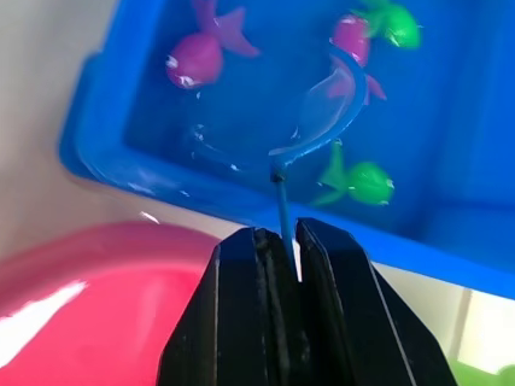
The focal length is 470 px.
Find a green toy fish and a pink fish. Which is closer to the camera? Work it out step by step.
Green toy fish: pixel (390, 19), depth ~ 21.4 cm
Pink fish: pixel (194, 62), depth ~ 17.5 cm
Depths: 17.5 < 21.4
Closer to the camera: pink fish
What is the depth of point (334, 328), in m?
0.06
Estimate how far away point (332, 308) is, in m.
0.07
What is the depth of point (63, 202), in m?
0.18
